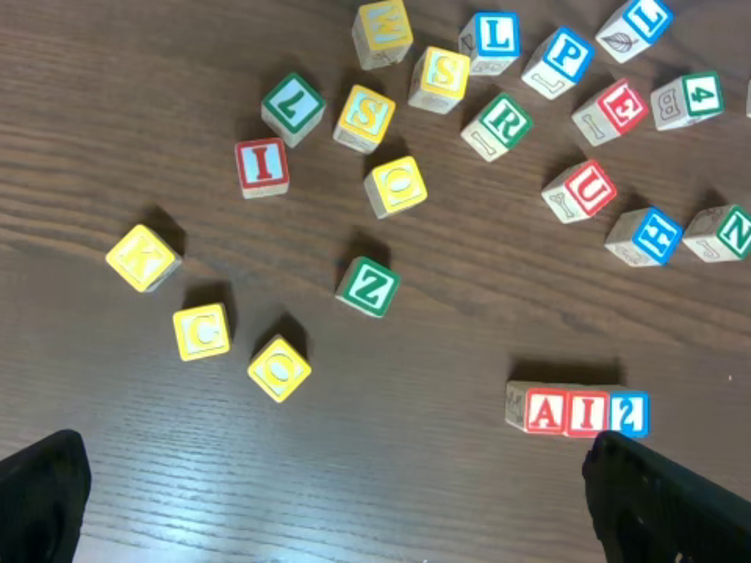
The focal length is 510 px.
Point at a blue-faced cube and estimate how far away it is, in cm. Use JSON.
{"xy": [646, 233], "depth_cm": 34.9}
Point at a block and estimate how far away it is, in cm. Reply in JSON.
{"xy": [143, 258], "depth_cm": 30.4}
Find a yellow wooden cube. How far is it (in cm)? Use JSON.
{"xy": [277, 369], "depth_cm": 31.4}
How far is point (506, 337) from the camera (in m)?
0.366
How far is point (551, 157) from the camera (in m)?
0.373
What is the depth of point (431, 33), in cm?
36.3
